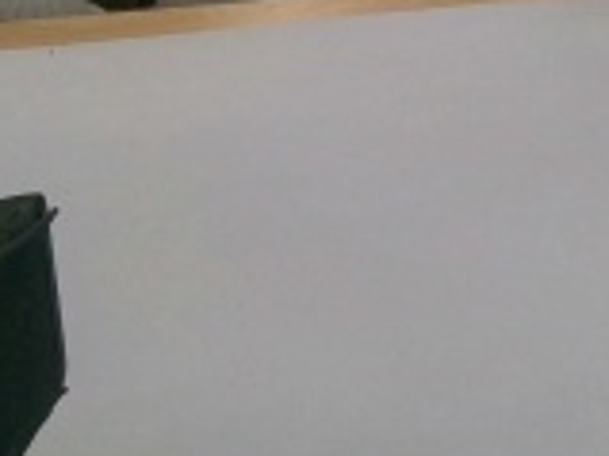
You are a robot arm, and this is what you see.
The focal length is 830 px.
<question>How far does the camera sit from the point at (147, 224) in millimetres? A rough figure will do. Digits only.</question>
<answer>285</answer>
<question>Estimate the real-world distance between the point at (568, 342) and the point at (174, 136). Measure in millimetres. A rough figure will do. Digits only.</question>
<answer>176</answer>
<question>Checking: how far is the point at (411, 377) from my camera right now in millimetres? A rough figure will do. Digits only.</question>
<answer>227</answer>
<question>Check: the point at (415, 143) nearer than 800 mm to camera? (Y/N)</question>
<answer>Y</answer>
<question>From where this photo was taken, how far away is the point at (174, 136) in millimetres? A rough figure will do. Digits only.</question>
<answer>338</answer>
